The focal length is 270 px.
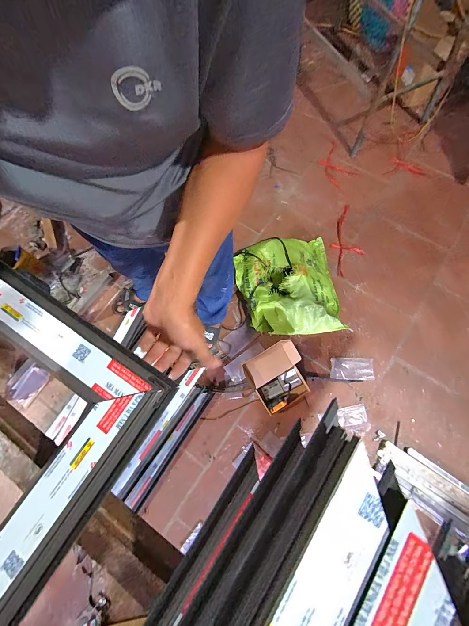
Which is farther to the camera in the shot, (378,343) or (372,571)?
(378,343)

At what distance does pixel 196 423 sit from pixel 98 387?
0.894 meters

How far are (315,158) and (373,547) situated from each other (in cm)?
164.3

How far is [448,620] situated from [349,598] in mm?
57

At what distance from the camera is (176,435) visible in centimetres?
108.8

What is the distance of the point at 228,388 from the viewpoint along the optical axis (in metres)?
1.178

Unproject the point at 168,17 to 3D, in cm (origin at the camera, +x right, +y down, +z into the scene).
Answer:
(-3.9, -17.7, 16.4)

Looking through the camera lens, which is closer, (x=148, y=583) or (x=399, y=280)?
(x=148, y=583)

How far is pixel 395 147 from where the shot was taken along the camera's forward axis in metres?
1.441

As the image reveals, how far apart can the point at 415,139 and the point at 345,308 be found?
3.146 feet

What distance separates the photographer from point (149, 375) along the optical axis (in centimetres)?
36.4

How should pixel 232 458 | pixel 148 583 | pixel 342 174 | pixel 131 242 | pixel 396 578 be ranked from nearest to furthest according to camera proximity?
1. pixel 396 578
2. pixel 148 583
3. pixel 131 242
4. pixel 232 458
5. pixel 342 174

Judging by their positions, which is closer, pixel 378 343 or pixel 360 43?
pixel 378 343

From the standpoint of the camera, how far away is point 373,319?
1240 mm

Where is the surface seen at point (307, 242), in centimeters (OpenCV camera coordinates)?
(34.6, -33.3, 130.6)

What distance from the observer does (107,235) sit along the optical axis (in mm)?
488

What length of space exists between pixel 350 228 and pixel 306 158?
469 mm

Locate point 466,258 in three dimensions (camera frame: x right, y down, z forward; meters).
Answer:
(1.076, -0.251, 1.274)

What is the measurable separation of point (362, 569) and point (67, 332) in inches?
14.65

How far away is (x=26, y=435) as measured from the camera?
1.238 feet

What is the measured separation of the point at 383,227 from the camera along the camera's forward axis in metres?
1.379

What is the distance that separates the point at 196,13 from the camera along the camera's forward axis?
0.163 m

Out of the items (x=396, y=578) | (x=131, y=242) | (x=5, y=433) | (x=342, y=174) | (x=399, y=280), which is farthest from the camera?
(x=342, y=174)
